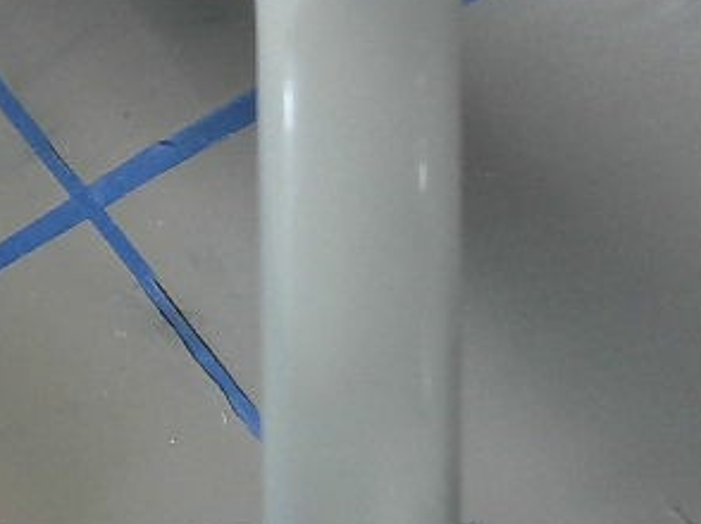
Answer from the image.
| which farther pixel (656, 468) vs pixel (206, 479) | pixel (206, 479) |
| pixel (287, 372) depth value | 12cm |
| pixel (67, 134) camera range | 39cm |
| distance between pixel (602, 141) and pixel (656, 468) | 12cm |
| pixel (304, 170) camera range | 12cm |
